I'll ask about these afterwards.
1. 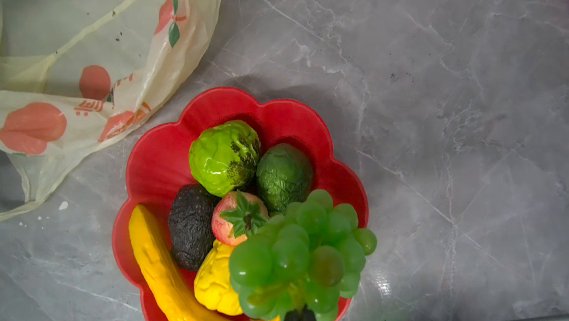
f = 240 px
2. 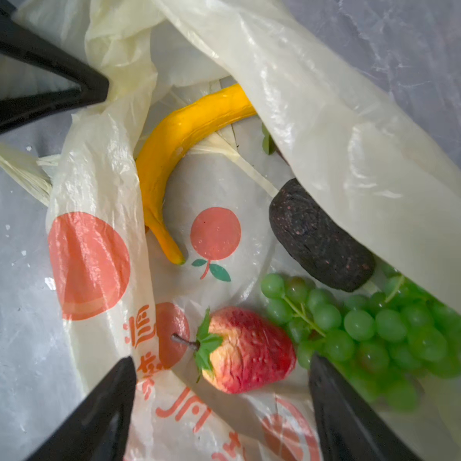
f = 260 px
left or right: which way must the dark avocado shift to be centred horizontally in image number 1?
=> right
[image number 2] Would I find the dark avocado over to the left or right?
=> right
